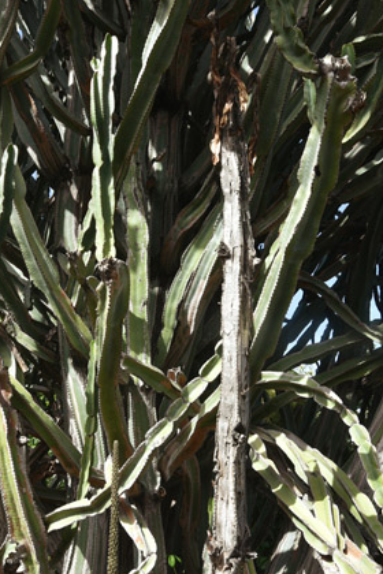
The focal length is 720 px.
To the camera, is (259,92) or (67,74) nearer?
(259,92)

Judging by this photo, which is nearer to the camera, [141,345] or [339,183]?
[141,345]

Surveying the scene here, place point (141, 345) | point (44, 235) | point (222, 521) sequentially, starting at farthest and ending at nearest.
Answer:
point (44, 235), point (141, 345), point (222, 521)

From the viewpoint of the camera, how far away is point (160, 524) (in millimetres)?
1428

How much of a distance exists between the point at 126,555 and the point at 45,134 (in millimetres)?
1017

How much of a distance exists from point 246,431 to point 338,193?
770 mm

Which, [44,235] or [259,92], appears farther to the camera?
[44,235]

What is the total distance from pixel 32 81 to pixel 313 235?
803 mm

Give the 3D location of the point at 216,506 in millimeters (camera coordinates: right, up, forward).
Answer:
(43, -372, 1193)

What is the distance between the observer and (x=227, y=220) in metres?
1.28

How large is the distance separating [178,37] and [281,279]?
57 centimetres

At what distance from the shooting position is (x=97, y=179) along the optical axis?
1343 millimetres

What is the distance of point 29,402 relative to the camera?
55.7 inches

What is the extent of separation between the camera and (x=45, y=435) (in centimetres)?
146

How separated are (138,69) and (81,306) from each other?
55cm

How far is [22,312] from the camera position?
1687mm

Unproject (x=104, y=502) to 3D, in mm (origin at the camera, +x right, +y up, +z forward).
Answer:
(-160, -398, 1295)

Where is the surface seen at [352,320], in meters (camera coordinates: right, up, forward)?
(0.35, -0.07, 1.59)

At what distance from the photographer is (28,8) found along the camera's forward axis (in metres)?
2.09

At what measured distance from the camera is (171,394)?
141cm

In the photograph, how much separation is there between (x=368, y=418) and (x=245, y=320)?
0.65m

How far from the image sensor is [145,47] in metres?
1.55

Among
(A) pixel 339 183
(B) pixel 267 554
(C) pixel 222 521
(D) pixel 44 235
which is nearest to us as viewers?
(C) pixel 222 521
